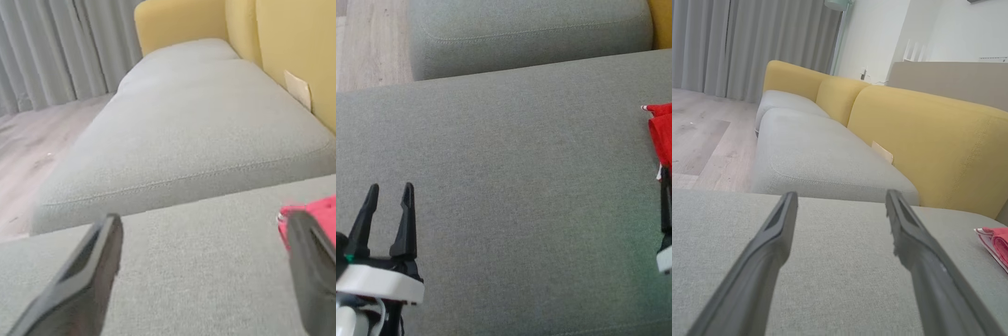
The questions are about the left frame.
Input: I'm checking: pixel column 66, row 311 further than 0.05 m from the camera? Yes or no?
Output: yes
Input: What's the depth to pixel column 13, row 188, in meters? Leave out the unit.
Output: 1.92
Input: At what distance from the camera does pixel column 48, row 54 appear, in meters? Leave out the unit.
Output: 3.83
Input: camera to pixel column 21, row 95 distance pls
I need it in meters. Leave out the unit.
Output: 3.98
Input: Compute the depth of pixel column 236, row 259 in camera coordinates. I need it in meters. Leave out the unit.
Output: 0.33
